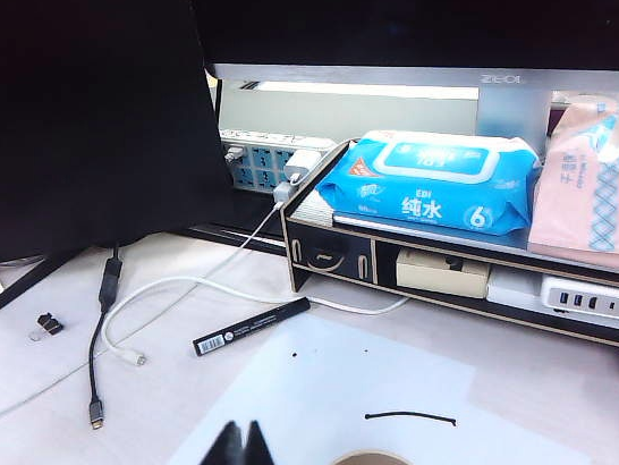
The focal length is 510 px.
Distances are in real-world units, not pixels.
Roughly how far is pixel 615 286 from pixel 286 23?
1.268 feet

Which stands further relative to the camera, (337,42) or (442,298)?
(442,298)

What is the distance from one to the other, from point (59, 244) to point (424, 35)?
0.514m

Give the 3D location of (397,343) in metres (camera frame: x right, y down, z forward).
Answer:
(0.092, 0.116, 0.547)

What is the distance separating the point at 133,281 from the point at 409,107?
43.4cm

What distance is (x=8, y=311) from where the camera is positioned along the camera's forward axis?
65.8 cm

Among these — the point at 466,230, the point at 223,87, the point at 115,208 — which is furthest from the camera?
the point at 223,87

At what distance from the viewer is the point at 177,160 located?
0.634 meters

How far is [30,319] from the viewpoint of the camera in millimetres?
641

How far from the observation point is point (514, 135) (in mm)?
567

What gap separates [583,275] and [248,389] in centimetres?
32.4

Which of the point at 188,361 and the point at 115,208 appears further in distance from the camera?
the point at 115,208

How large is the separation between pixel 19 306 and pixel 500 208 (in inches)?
23.33

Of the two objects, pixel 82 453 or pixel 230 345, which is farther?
pixel 230 345

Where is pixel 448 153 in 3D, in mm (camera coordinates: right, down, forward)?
(143, -81, 535)

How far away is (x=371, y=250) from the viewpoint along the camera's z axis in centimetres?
53.9

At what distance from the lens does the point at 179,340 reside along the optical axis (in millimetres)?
582

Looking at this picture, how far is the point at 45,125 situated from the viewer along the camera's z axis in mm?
580

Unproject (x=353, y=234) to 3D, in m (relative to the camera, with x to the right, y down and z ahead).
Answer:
(0.045, 0.002, 0.537)

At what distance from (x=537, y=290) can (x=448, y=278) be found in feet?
0.269

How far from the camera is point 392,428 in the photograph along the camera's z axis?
1.521 feet

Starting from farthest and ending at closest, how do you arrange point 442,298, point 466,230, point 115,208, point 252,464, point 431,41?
point 115,208
point 442,298
point 466,230
point 431,41
point 252,464

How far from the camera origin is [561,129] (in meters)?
0.531
